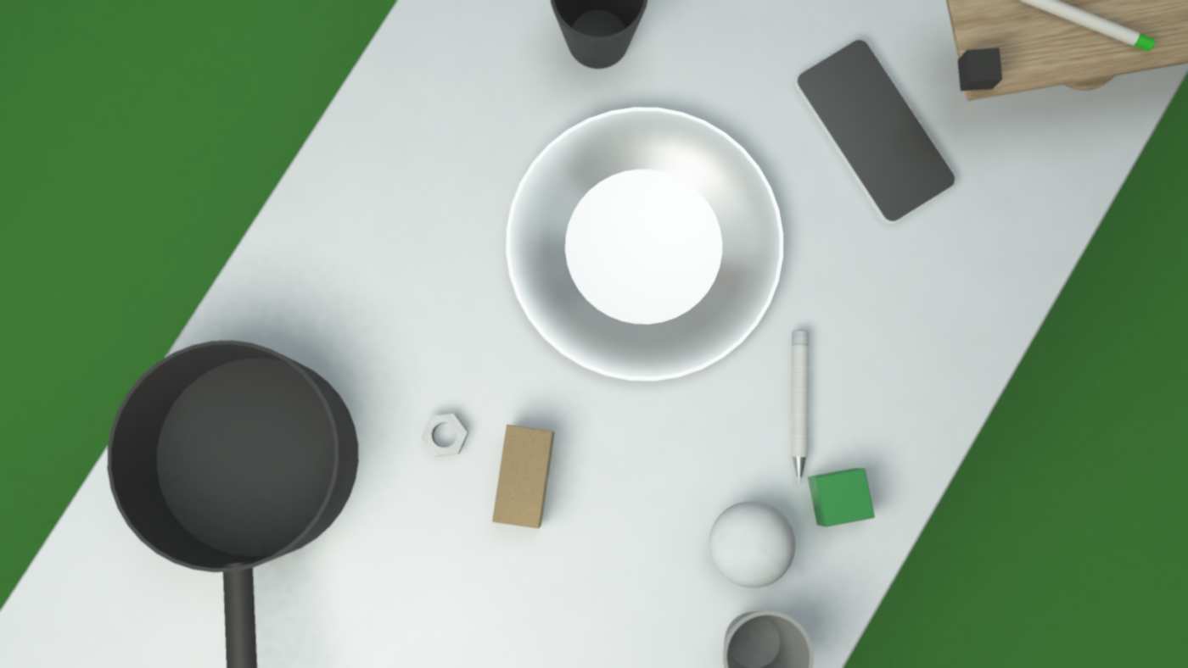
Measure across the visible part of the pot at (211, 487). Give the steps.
True span ≈ 17.0 cm
Endpoints: (110, 432), (311, 541)
Span in the image = sqrt((311 - 110)^2 + (541 - 432)^2) = 229 px
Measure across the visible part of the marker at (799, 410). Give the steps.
True span ≈ 12.3 cm
Endpoints: (799, 483), (800, 330)
Span in the image = sqrt((800 - 799)^2 + (483 - 330)^2) = 153 px
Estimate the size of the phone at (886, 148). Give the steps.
True span ≈ 14.8 cm
Endpoints: (826, 56), (924, 206)
Span in the image = sqrt((924 - 826)^2 + (206 - 56)^2) = 179 px
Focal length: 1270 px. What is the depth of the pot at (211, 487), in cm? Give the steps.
Depth = focal length * true span / span in the image = 1270 * 17.0 / 229 = 94.3 cm
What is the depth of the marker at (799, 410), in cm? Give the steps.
Depth = focal length * true span / span in the image = 1270 * 12.3 / 153 = 102.1 cm
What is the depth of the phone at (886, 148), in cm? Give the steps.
Depth = focal length * true span / span in the image = 1270 * 14.8 / 179 = 105.0 cm
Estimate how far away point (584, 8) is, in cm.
105.3
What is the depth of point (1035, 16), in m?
0.959
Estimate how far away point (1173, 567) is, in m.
1.696
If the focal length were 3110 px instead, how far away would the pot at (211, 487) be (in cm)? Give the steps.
Depth = focal length * true span / span in the image = 3110 * 17.0 / 229 = 230.9 cm
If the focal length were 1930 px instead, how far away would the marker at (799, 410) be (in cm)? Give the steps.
Depth = focal length * true span / span in the image = 1930 * 12.3 / 153 = 155.2 cm
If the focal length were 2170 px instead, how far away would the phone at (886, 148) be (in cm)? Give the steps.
Depth = focal length * true span / span in the image = 2170 * 14.8 / 179 = 179.4 cm
